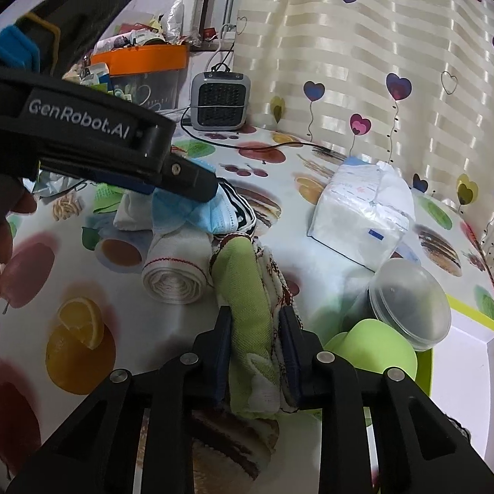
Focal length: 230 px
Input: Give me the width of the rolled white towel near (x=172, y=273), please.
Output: about 42 mm
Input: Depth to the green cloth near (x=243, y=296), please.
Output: about 116 mm
